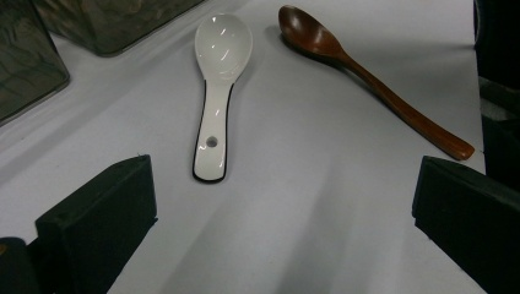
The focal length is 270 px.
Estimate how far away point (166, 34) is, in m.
0.21
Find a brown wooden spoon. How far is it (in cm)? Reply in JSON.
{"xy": [368, 74], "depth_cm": 20.1}
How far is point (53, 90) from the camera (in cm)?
15.9
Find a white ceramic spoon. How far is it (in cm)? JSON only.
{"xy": [211, 104], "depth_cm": 15.5}
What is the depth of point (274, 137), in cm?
16.4
